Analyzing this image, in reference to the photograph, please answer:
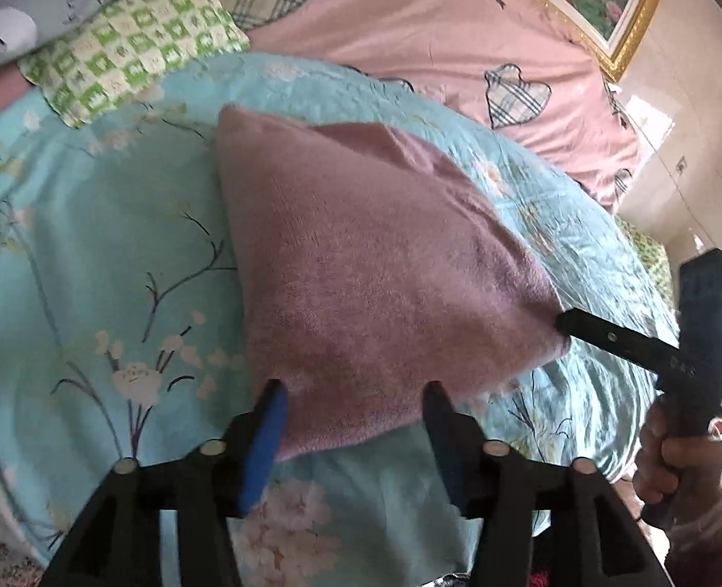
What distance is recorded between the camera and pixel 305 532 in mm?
126

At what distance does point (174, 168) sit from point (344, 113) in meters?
0.28

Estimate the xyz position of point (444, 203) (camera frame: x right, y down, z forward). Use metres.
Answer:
(0.065, -0.070, 0.233)

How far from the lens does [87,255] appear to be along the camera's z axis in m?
0.15

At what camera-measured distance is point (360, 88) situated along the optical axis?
19.43 inches

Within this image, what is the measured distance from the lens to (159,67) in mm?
318

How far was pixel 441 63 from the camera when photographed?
52.9 centimetres

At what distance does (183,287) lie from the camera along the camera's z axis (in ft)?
0.56

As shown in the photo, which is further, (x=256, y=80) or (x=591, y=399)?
(x=256, y=80)

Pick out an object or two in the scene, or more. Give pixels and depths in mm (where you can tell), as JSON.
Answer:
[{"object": "green checked pillow", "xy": [131, 38]}, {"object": "small folded garment", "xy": [361, 269], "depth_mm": 164}]

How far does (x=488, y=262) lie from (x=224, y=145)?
0.23 metres

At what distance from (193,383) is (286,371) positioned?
5.4cm

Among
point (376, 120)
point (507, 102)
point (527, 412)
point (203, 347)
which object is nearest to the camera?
point (203, 347)

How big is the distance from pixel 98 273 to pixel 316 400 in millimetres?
155

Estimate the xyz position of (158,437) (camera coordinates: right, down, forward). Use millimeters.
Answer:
(-96, 67, 116)

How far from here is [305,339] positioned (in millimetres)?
138

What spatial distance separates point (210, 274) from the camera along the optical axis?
0.612 feet

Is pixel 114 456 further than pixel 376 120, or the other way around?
pixel 376 120
